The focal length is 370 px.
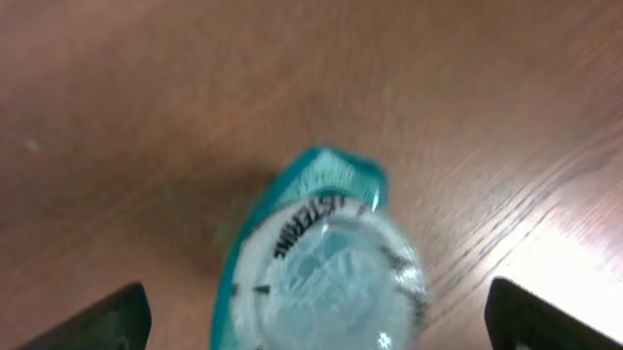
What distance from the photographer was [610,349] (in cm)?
6.3

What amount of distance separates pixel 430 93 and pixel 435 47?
0.035 meters

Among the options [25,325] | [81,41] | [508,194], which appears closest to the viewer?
[25,325]

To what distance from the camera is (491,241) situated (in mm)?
248

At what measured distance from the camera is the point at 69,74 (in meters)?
0.228

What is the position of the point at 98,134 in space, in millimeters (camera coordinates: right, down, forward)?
(-128, -24, 226)

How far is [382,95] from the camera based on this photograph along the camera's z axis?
0.251m

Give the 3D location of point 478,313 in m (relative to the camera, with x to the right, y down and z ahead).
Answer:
(0.109, 0.091, 0.241)

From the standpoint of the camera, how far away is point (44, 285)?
0.697 ft

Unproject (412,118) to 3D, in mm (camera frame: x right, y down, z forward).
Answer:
(68, -38, 251)

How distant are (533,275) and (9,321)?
319 mm

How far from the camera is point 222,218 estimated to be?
0.750 ft

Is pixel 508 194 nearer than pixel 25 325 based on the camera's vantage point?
No

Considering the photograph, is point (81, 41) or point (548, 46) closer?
point (81, 41)

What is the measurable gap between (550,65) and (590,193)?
9.8 centimetres

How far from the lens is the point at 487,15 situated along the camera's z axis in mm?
269

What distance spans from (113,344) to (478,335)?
0.229m

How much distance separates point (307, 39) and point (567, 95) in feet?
0.643

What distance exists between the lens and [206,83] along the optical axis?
0.237 metres

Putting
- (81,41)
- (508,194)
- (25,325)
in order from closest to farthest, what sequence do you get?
(25,325), (81,41), (508,194)

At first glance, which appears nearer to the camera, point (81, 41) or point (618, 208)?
point (81, 41)

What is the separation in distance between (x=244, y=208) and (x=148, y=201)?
0.056 m

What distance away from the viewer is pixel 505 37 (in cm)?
26.8
